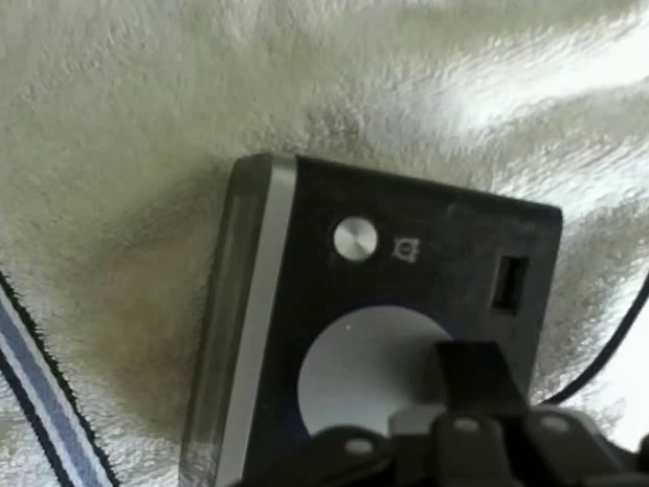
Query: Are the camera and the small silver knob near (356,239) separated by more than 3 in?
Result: Yes
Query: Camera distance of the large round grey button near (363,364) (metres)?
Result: 0.169 m
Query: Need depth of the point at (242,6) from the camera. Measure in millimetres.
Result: 232 mm
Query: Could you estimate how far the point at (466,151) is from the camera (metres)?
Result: 0.233 m
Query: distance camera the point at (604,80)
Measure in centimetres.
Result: 23.6 cm
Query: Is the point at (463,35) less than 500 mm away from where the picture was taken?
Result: Yes
